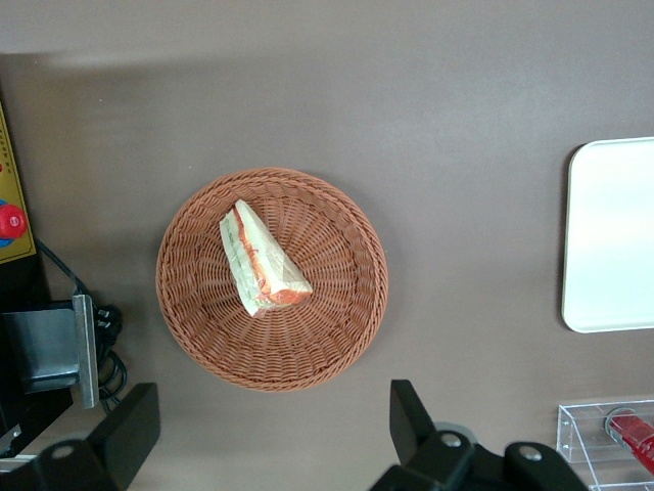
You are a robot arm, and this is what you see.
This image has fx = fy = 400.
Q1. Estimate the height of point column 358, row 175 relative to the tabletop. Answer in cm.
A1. around 0.0 cm

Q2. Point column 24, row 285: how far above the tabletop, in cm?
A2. around 4.0 cm

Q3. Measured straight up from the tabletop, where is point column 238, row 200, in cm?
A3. around 3.3 cm

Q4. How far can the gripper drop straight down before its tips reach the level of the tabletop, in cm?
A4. around 38.4 cm

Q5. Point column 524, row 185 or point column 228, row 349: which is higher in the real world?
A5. point column 228, row 349

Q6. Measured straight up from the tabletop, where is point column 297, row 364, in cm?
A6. around 2.9 cm

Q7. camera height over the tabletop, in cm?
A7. around 53.4 cm

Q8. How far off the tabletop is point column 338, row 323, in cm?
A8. around 1.6 cm

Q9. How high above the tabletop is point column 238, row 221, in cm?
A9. around 5.3 cm

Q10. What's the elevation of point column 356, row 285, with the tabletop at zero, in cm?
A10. around 1.7 cm

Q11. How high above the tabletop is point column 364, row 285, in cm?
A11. around 2.8 cm

